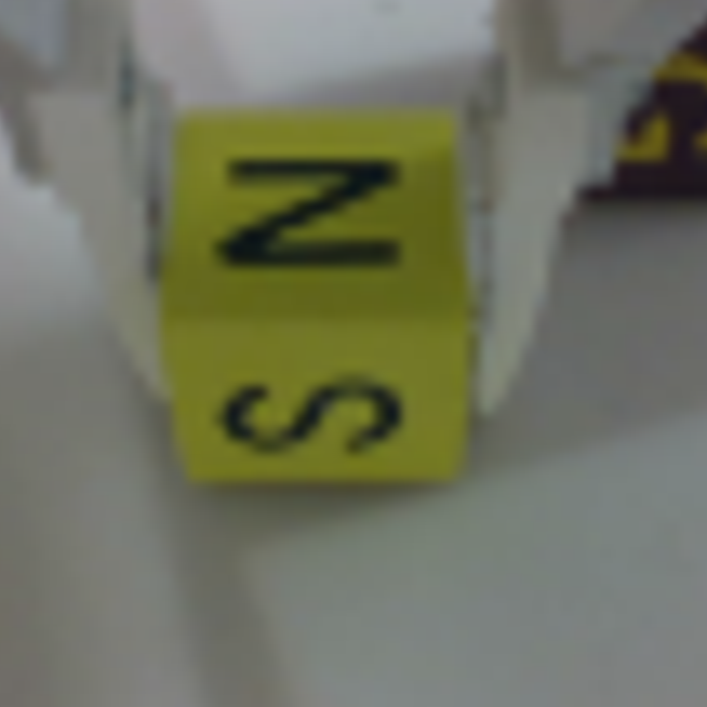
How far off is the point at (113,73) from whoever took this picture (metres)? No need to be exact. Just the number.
0.14

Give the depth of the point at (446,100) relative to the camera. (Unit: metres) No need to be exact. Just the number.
0.21

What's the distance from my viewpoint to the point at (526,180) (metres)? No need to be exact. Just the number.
0.16

